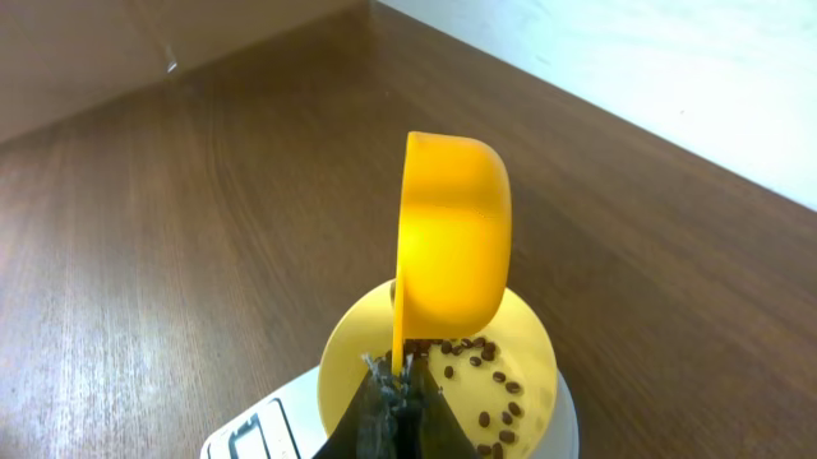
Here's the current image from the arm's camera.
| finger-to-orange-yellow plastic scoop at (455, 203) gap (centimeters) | 4 |
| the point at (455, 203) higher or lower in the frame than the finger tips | higher |
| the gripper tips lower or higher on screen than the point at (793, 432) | higher |
